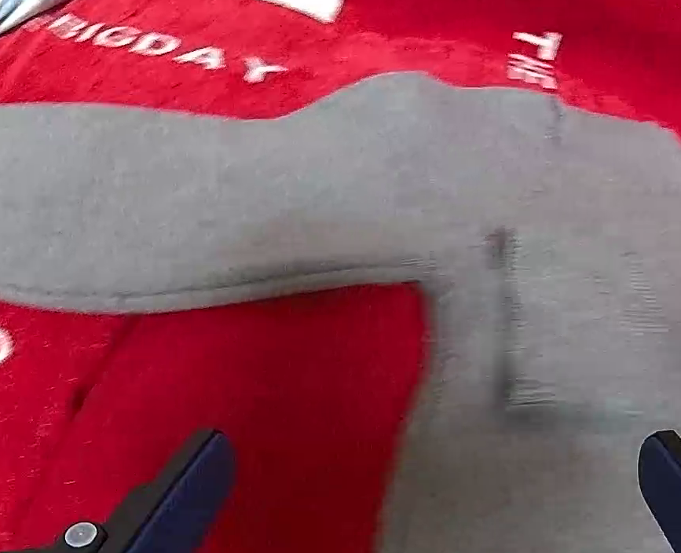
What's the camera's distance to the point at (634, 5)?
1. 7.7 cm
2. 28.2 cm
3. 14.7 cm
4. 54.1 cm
2

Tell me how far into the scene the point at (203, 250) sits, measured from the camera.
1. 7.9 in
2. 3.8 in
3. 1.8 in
1

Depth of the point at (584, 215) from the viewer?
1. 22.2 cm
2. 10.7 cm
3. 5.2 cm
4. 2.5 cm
1

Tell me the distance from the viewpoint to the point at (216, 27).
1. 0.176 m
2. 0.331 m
2

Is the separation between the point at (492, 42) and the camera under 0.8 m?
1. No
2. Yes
2

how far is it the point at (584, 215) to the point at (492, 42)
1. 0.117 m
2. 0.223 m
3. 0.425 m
2

